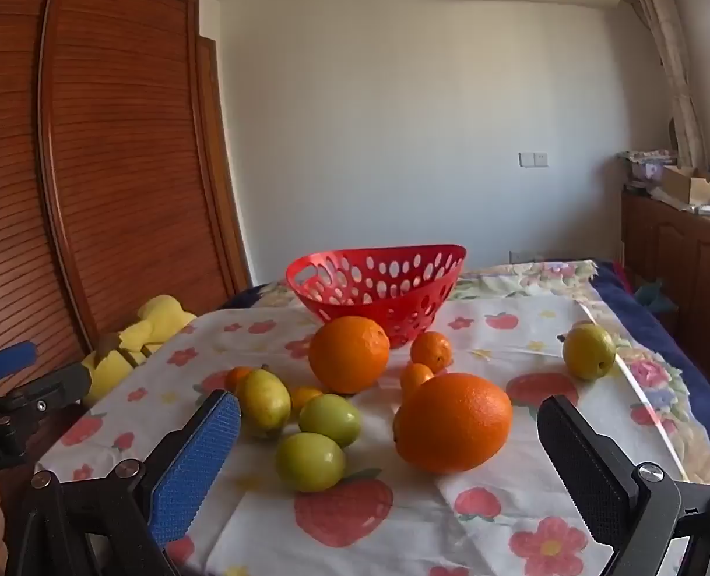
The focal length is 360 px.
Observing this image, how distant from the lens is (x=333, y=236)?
2.330 m

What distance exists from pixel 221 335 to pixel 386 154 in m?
1.761

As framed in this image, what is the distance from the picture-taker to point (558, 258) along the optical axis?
1984mm

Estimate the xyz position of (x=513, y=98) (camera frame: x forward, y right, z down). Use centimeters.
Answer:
(171.2, 89.1, -110.6)

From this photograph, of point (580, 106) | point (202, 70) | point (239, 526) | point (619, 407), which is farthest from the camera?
point (580, 106)

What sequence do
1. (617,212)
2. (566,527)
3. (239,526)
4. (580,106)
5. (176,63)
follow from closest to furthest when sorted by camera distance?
(566,527)
(239,526)
(176,63)
(580,106)
(617,212)

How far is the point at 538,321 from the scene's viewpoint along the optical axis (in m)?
0.453

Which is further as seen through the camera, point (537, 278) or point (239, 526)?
point (537, 278)

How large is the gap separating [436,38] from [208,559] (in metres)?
2.313

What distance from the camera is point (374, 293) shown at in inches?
22.95

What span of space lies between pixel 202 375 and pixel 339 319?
234 mm

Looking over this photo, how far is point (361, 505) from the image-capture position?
0.238 metres

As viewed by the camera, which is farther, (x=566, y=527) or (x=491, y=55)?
(x=491, y=55)

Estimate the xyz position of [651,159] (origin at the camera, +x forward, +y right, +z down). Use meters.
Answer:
(1.344, 1.579, -0.710)

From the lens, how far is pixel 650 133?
149.5cm

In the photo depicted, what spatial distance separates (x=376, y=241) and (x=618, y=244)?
1.589 metres

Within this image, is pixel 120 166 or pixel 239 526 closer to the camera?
pixel 239 526

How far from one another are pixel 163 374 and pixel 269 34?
2329 mm

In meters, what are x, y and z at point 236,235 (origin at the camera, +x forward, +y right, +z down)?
(2.398, -0.833, -0.363)

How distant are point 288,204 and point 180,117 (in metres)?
1.229

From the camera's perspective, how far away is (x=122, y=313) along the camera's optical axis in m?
0.892

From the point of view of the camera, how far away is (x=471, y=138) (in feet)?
6.154

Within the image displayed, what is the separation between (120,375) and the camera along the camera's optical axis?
60.9 cm
